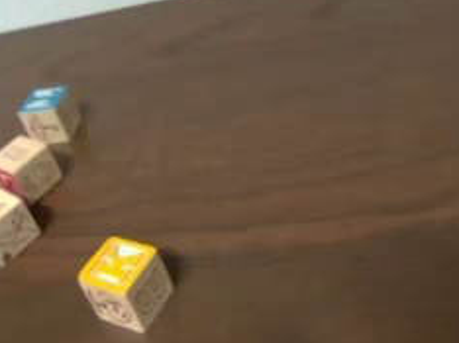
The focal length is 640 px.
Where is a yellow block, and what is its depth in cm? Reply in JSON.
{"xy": [122, 257], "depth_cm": 30.8}
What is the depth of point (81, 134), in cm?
45.9
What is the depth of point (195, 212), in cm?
36.4
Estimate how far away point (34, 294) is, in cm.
34.1
